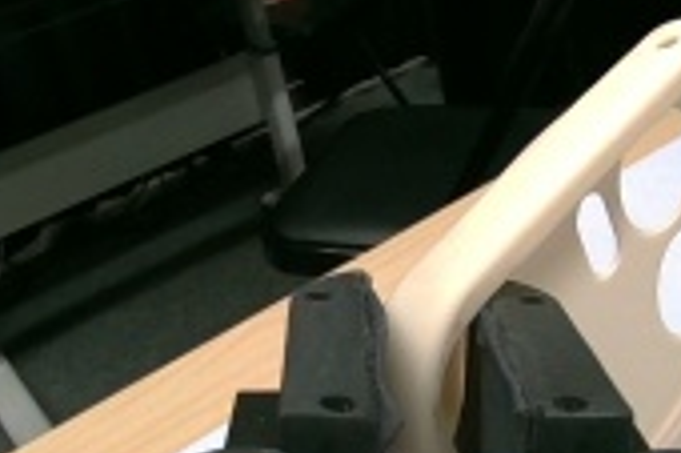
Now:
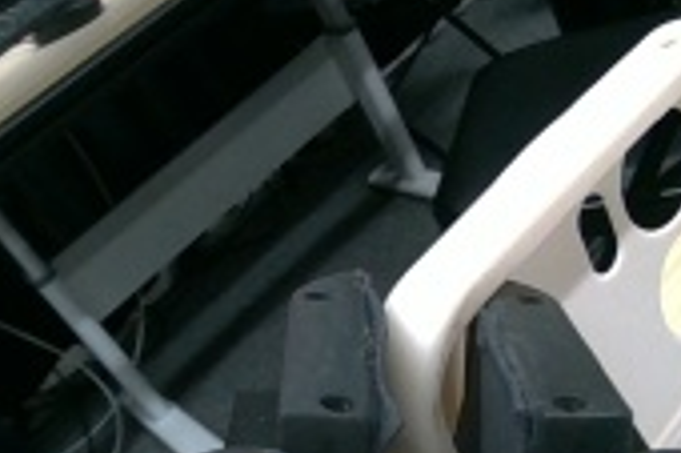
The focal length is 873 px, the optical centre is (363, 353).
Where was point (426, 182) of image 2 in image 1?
hidden
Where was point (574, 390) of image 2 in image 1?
on the gripper
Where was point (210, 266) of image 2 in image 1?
[90, 241]
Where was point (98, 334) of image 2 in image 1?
out of view
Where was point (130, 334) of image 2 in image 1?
out of view
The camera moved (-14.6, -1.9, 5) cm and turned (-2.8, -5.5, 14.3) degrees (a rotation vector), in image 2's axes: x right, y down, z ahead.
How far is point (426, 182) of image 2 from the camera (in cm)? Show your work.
Same point in image 1: hidden, so can't triangulate
Depth ≈ 180.2 cm
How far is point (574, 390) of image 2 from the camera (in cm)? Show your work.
Same point in image 1: it moves with the camera, so can't triangulate
Depth ≈ 8.3 cm
